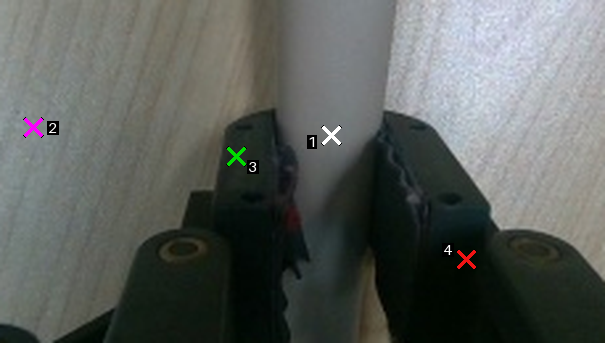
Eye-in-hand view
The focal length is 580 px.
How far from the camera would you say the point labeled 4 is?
Its depth is about 2.9 inches.

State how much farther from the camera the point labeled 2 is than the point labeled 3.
Close to 1.0 inches.

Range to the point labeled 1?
About 3.2 inches from the camera.

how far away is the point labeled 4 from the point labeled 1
approx 0.9 inches

